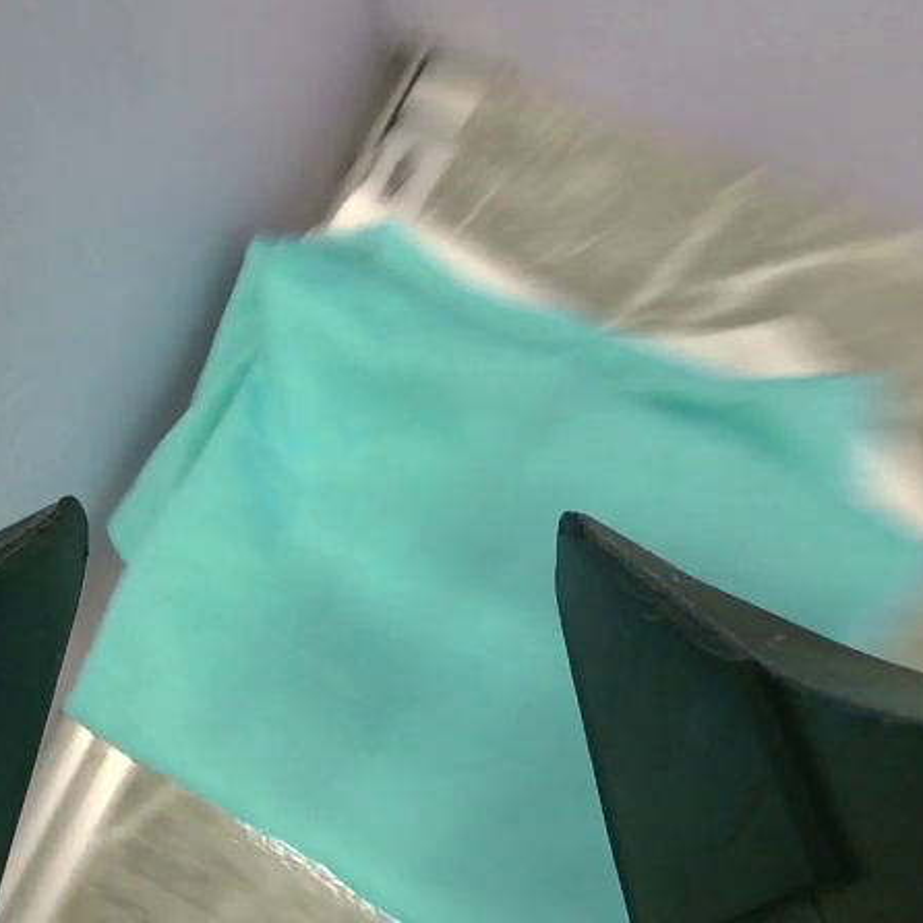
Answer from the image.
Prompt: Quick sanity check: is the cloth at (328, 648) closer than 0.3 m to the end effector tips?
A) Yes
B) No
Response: A)

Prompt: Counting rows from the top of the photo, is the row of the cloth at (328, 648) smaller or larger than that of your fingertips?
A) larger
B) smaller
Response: A)

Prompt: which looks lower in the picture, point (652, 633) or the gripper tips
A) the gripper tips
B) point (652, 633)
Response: B)

